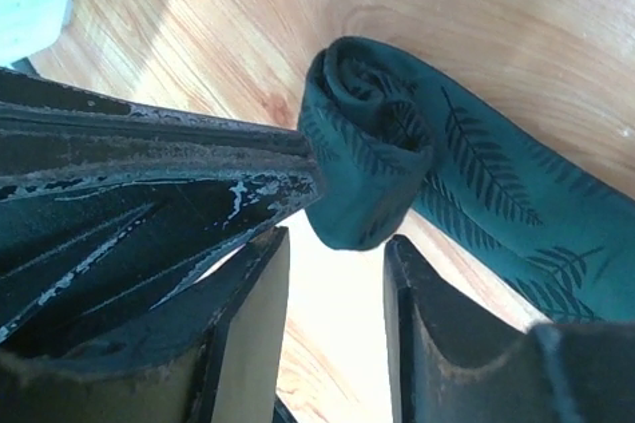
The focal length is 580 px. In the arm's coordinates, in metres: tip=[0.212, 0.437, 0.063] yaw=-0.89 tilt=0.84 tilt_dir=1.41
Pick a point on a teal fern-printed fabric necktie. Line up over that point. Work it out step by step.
Teal fern-printed fabric necktie: at (419, 150)
Where the gripper would land: (362, 225)
Offset right in the image ≈ 0.009 m
Offset up in the image ≈ 0.020 m
Image right, in the arm's axes = (cos(yaw), sin(yaw)) = (cos(-0.89), sin(-0.89)) = (0.629, -0.777)
Image up, in the arm's axes = (-sin(yaw), cos(yaw)) = (0.777, 0.629)
Move = offset right × image right + offset up × image up = 0.009 × (0.629, -0.777) + 0.020 × (0.777, 0.629) = (0.021, 0.006) m
New position = tip + move = (0.212, 0.437) + (0.021, 0.006) = (0.233, 0.443) m
Distance to move = √(0.021² + 0.006²) = 0.022 m
Already lined up (within 0.02 m)? 0.022 ≥ 0.02, so no
